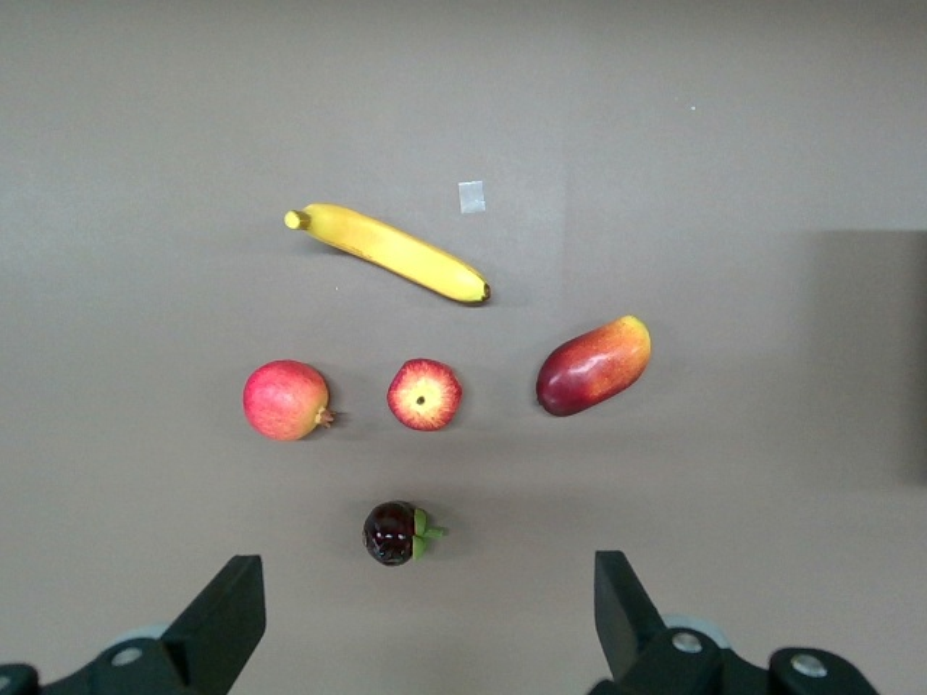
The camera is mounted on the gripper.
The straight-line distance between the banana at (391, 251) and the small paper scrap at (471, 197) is 4 in.
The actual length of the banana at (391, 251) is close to 7 in.
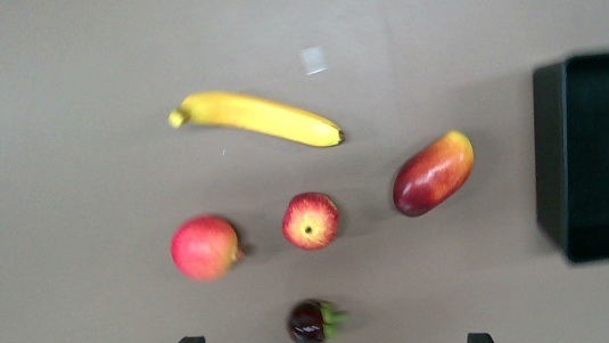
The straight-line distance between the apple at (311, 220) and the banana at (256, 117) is 5 in.
